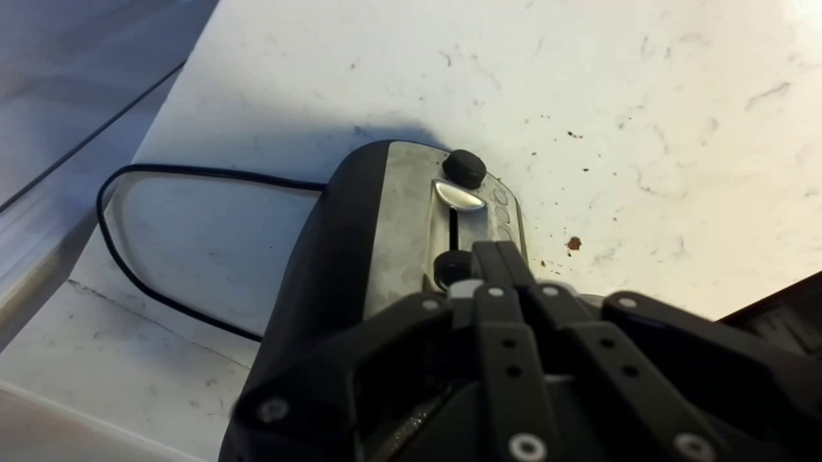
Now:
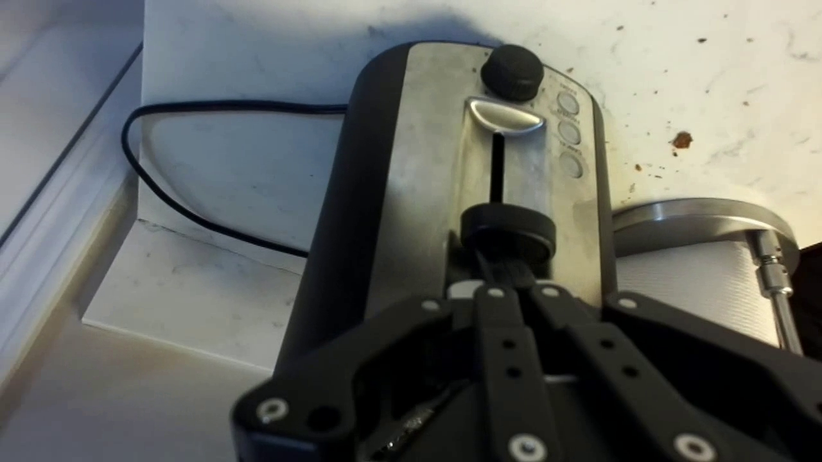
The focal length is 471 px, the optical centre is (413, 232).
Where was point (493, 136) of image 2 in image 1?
[450, 210]
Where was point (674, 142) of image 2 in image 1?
[569, 245]
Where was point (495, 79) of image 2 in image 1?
[453, 170]
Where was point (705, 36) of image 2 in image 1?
[587, 167]
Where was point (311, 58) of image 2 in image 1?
[303, 143]
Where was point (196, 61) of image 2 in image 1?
[201, 132]
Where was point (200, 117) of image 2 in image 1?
[184, 181]
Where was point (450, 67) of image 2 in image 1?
[420, 158]
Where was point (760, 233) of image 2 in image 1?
hidden
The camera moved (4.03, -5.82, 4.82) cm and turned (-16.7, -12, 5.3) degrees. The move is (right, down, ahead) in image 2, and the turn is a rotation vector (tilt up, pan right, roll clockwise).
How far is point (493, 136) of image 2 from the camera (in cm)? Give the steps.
Match in image 1: (450, 210)
Lens distortion: small
With the camera's turn undone = (450, 210) rotated by (16.7, 12, -5.3) degrees = (549, 53)
Shift in y = 53 - 136 = -83 px
Pixels from centre = 53 - 232 = -179 px
Depth = (focal length × move down - pixels from centre × move ahead) / shift = (471 × (-5.82) - (-179) × 4.82) / (-83) = (-2741.22 - (-862.78)) / (-83) = -1878.44 / (-83) = 22.6 cm
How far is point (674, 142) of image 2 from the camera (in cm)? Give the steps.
Match in image 1: (569, 245)
Lens distortion: small
With the camera's turn undone = (569, 245) rotated by (16.7, 12, -5.3) degrees = (693, 76)
Shift in y = 76 - 142 = -66 px
Pixels from centre = 76 - 232 = -156 px
Depth = (focal length × move down - pixels from centre × move ahead) / shift = (471 × (-5.82) - (-156) × 4.82) / (-66) = (-2741.22 - (-751.92)) / (-66) = -1989.3 / (-66) = 30.1 cm
